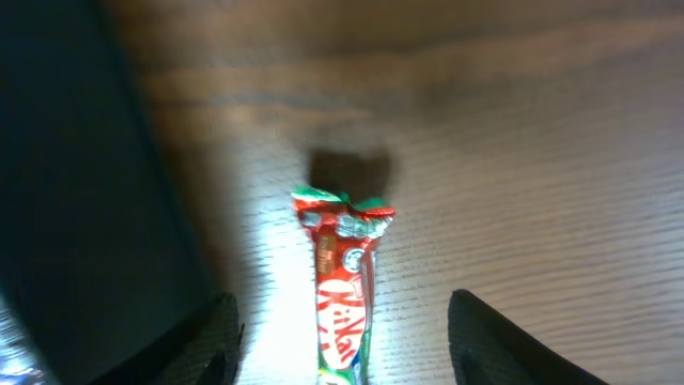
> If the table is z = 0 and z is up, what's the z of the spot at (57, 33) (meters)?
0.029
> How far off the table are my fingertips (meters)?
0.063
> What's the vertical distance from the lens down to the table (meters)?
0.144
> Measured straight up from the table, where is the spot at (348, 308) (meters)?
0.027
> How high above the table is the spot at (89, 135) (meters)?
0.034
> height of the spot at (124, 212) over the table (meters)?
0.034
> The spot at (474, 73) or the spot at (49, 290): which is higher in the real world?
spot at (49, 290)
